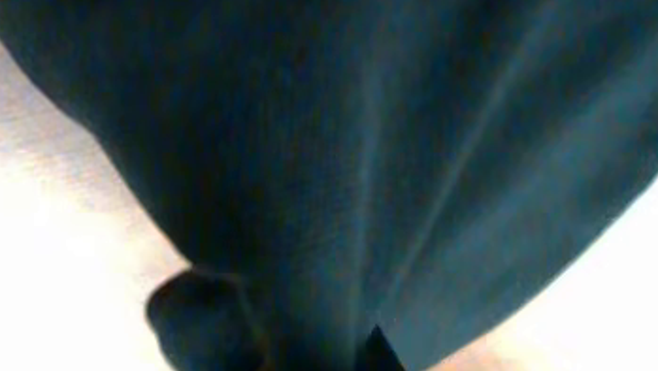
Q1. For my depth test, please say which of the point at (540, 251) and the point at (574, 364) is the farther object. Use a full sentence.
A1. Depth comparison of the point at (540, 251) and the point at (574, 364): the farther is the point at (574, 364).

Q2. The point at (117, 87) — depth? A rough figure will do. Use a full sentence.
A2. From the viewpoint of this photo, the point at (117, 87) is 0.14m away.

Q3. Determine the distance from the point at (117, 87) to the point at (540, 251). A rough figure will do. Use a full sentence.
A3. Between the point at (117, 87) and the point at (540, 251), the distance is 0.13m.

Q4. Say which is nearer to the lens: the point at (555, 351) or the point at (613, 85). Use a full sentence.
A4. Out of the point at (555, 351) and the point at (613, 85), closest to the camera is the point at (613, 85).

Q5. Estimate the real-world distance between the point at (555, 351) and the point at (613, 85). A rough figure will do. Use a full sentence.
A5. A straight line from the point at (555, 351) to the point at (613, 85) would be 0.09m long.

Q6. Find the distance between the point at (2, 144) and the camera. A rough figure will do. Use a full sentence.
A6. The camera sees the point at (2, 144) at a depth of 0.15m.

Q7. need distance the point at (574, 364) to the point at (606, 12)
A rough figure will do. Use a full sentence.
A7. The estimated distance from the point at (606, 12) to the point at (574, 364) is 0.12m.

